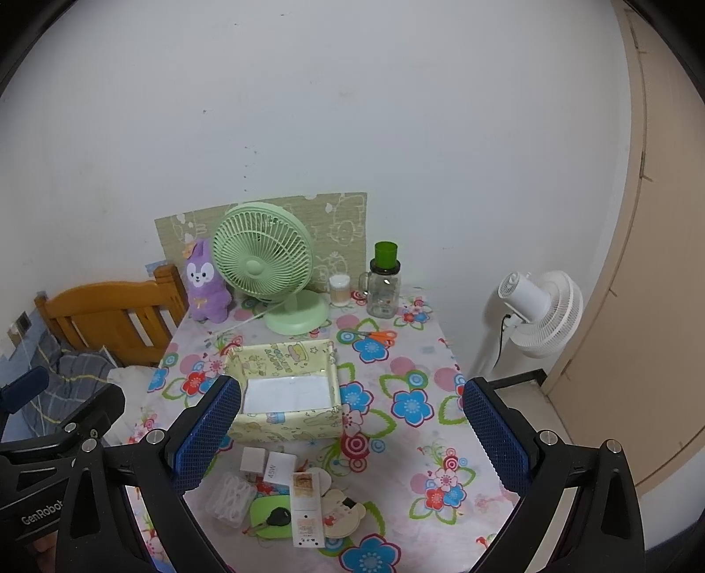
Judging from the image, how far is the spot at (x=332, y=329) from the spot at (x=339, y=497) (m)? roughly 0.397 m
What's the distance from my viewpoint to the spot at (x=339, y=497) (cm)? roughly 33.2 cm
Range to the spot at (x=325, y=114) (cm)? roughly 51.4 cm
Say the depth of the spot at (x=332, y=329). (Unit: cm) roughly 65.7 cm
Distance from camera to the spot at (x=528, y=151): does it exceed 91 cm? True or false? false
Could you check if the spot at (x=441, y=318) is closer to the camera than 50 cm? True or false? false
